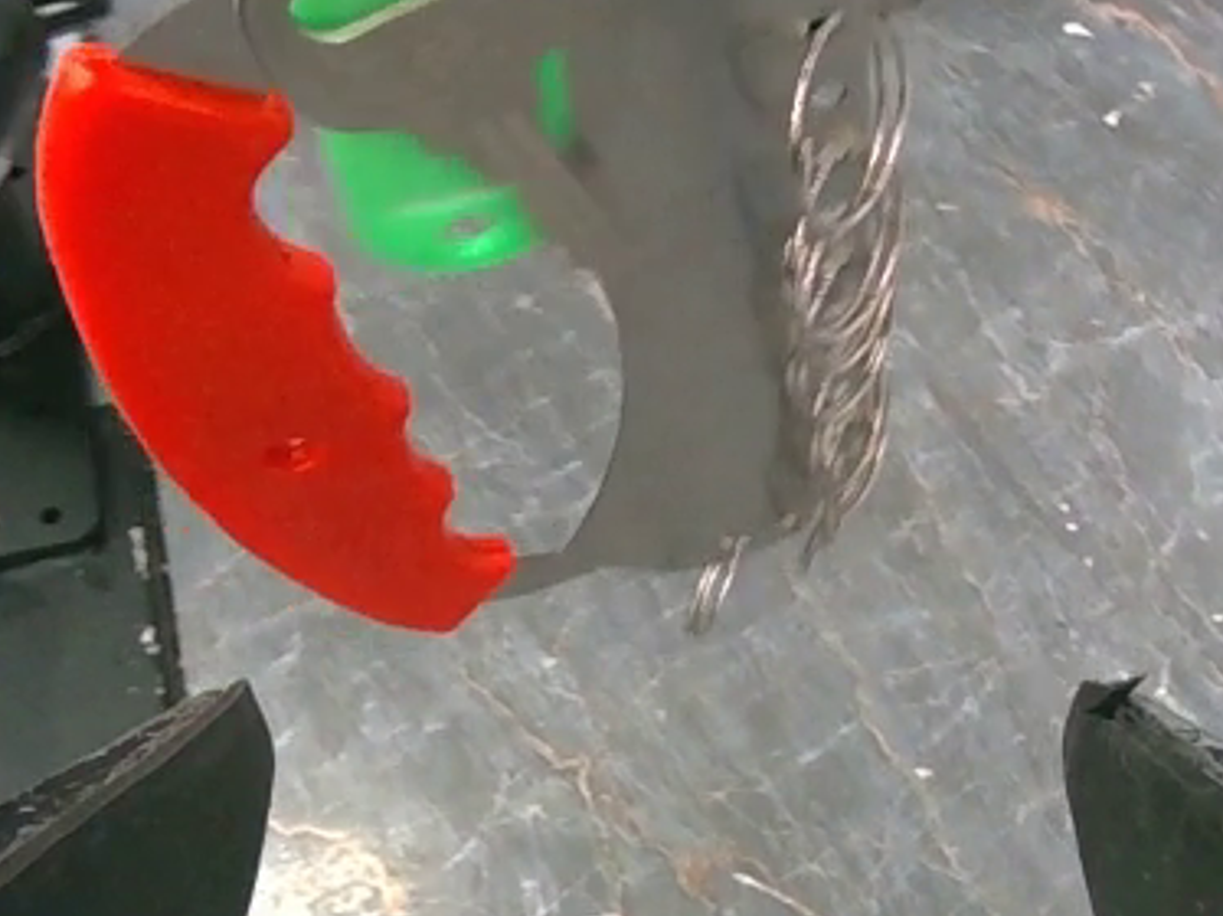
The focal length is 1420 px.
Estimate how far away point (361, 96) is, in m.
0.13
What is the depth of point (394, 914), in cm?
40.5
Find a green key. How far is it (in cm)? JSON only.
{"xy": [430, 194], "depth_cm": 13.8}
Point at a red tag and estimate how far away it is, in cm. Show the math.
Pixel: (250, 358)
Edge pixels: (123, 411), (336, 302)
Span in the image = √((336 - 123)² + (411 - 302)²) = 239 px
True span ≈ 2.3 cm
Depth = focal length × true span / span in the image = 1420 × 2.3 / 239 = 13.7 cm
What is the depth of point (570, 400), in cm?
48.1
